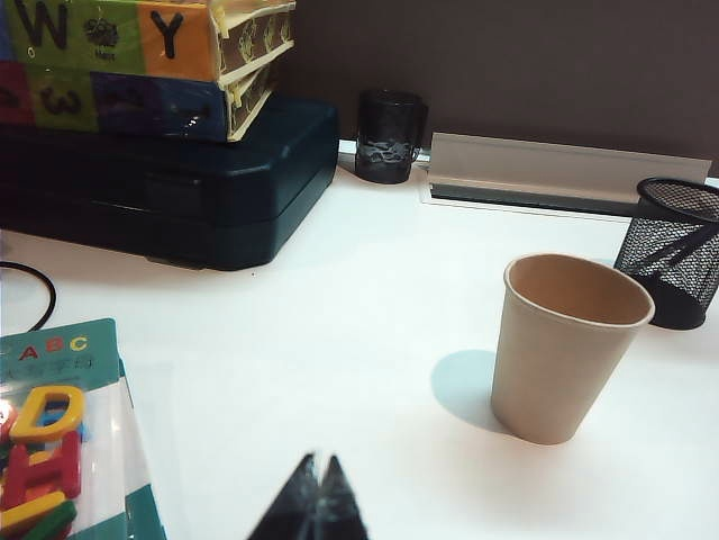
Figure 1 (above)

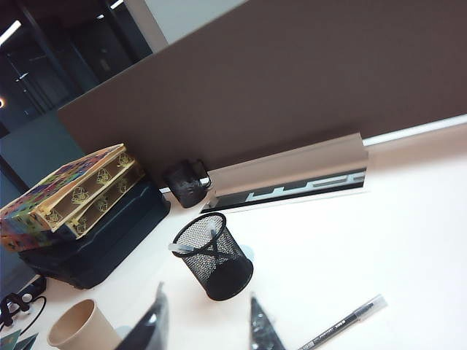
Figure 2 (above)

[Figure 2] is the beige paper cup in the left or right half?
left

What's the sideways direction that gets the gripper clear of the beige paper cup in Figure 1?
left

